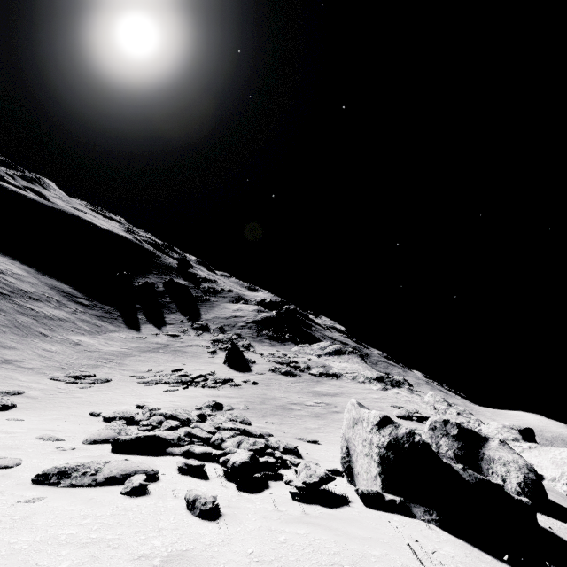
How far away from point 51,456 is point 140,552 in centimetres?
538

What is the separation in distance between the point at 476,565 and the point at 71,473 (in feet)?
22.8

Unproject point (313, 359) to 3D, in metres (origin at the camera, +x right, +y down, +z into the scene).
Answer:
(3.77, 9.62, 36.00)

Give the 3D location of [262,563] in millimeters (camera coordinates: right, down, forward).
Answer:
(-247, 3320, 3367)

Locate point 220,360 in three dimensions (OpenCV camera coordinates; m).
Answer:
(-6.89, 8.33, 30.83)

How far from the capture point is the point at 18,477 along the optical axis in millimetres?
5465

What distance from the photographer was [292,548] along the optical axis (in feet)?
12.2

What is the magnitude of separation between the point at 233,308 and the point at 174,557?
49.9m

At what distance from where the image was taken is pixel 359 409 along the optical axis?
7.42 m

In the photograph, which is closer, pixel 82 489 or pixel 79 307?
pixel 82 489

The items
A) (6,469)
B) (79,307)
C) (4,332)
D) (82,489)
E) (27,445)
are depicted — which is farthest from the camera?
(79,307)

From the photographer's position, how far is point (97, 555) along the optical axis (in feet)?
10.7

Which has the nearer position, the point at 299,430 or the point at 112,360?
the point at 299,430

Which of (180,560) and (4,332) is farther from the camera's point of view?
(4,332)

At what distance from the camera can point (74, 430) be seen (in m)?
10.0

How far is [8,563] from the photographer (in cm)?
299

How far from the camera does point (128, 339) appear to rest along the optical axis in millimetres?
33594

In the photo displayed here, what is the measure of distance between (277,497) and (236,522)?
5.31 ft

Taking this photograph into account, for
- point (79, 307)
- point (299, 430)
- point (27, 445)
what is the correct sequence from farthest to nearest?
point (79, 307)
point (299, 430)
point (27, 445)

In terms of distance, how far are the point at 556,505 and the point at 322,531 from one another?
8285 millimetres

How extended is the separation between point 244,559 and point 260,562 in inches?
8.1

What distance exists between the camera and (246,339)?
40.3 meters

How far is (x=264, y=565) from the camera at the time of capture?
3.32 m
